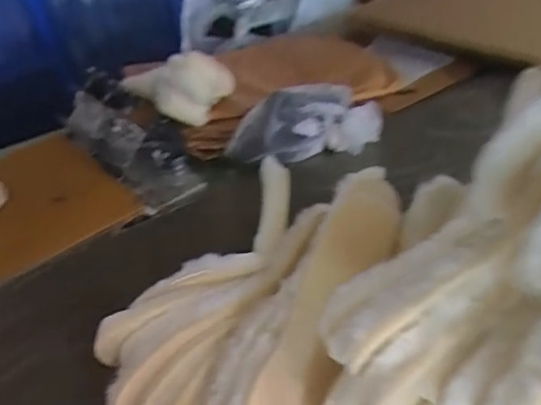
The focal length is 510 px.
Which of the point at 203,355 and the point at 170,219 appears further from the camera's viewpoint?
the point at 170,219

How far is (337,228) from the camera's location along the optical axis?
1.514 feet

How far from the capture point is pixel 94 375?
0.584m

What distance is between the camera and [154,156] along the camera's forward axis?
0.767 meters

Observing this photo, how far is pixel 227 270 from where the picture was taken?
51.1 centimetres

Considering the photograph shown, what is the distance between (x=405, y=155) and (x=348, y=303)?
0.576 metres

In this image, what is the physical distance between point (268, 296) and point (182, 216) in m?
0.323

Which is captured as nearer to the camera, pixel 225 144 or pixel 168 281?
pixel 168 281

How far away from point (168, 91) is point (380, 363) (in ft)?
1.794

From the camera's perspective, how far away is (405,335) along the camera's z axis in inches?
11.41

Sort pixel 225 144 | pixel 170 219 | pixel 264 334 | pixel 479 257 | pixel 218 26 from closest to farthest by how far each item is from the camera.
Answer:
pixel 479 257, pixel 264 334, pixel 170 219, pixel 225 144, pixel 218 26

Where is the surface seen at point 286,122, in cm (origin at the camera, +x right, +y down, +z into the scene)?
(2.6, -12.5, 80.3)

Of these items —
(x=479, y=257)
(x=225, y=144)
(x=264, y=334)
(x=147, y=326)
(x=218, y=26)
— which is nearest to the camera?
(x=479, y=257)

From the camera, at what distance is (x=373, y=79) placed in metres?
0.953

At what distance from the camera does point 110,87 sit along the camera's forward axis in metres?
0.847

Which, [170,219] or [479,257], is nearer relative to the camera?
[479,257]

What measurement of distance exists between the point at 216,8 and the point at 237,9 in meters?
0.067

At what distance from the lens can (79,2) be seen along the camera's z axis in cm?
199.2

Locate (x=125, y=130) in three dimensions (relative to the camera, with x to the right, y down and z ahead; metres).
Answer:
(-0.219, -0.110, 0.794)

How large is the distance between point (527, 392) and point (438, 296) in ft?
0.222

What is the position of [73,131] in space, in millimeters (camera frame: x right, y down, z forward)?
(-338, -122, 906)

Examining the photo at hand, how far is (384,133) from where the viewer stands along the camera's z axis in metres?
0.824
